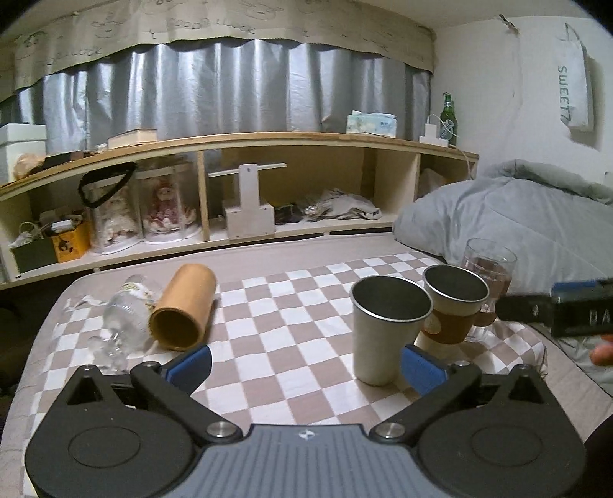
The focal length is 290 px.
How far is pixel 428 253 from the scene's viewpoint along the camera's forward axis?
2.641 feet

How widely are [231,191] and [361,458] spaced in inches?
38.40

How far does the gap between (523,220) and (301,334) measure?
1.974ft

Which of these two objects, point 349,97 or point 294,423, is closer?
point 294,423

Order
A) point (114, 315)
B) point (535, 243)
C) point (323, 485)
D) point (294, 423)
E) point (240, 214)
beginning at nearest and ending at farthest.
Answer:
point (323, 485)
point (294, 423)
point (114, 315)
point (535, 243)
point (240, 214)

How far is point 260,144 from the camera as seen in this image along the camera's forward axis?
26.70 inches

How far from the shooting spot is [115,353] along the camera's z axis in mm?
276

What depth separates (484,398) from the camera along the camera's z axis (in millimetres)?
80

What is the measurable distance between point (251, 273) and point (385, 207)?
27.54 inches

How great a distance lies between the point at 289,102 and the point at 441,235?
0.721 metres

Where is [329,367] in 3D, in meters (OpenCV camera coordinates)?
(0.028, 0.103, 0.324)

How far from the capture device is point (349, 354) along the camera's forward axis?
1.125ft

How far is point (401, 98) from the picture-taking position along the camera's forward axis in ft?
3.370

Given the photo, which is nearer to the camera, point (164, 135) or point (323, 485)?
point (323, 485)

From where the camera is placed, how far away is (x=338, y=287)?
479mm

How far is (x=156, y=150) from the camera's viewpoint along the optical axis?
1.915ft

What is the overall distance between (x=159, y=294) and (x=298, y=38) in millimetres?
1036

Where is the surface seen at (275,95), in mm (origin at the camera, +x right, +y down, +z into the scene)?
(-111, -677, 891)

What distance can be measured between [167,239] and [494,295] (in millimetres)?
783

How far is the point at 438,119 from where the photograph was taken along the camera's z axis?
1092mm

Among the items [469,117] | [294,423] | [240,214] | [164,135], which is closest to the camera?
[294,423]

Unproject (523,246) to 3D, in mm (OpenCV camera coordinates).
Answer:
(498, -76, 512)

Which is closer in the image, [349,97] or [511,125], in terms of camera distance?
[511,125]
